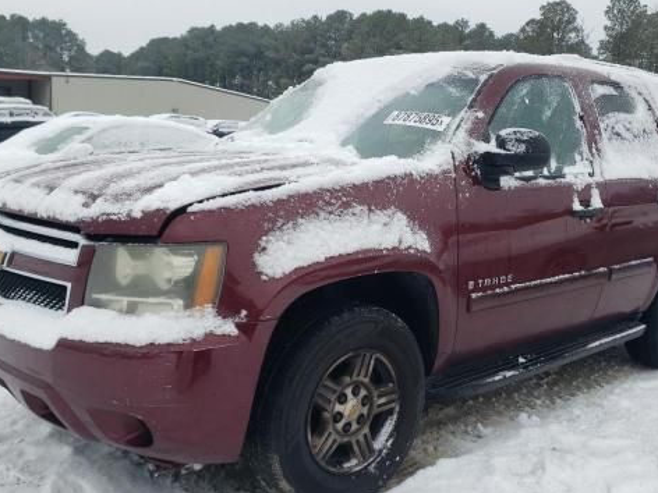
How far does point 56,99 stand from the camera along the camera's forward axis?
45244mm

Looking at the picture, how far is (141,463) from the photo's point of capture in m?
3.20

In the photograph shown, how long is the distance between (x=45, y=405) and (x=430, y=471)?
5.26 feet

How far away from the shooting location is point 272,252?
8.19 feet

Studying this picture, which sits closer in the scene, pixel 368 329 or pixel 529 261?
pixel 368 329

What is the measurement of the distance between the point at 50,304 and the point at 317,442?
1.10 meters

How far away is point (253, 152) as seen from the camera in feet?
11.1

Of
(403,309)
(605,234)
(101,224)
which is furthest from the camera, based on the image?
(605,234)

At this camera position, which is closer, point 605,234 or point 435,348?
point 435,348

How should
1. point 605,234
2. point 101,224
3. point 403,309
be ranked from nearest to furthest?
1. point 101,224
2. point 403,309
3. point 605,234

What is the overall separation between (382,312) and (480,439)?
115 centimetres

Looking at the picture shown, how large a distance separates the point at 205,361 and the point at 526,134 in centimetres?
167

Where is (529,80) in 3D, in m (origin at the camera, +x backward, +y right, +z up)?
(-3.66, 1.00, 0.83)

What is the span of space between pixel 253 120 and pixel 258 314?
89.6 inches

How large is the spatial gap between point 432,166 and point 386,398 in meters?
0.98

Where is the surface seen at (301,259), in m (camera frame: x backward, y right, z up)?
(-2.55, -0.09, -0.05)

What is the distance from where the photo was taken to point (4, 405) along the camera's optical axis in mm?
3702

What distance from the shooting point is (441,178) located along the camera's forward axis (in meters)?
3.05

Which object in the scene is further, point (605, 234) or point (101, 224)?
point (605, 234)

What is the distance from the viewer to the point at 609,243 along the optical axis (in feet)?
12.7

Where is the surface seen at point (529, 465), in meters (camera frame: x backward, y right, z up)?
(-3.24, 0.90, -0.99)

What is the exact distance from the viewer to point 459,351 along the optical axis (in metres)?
3.24

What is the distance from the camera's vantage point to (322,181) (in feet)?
8.86
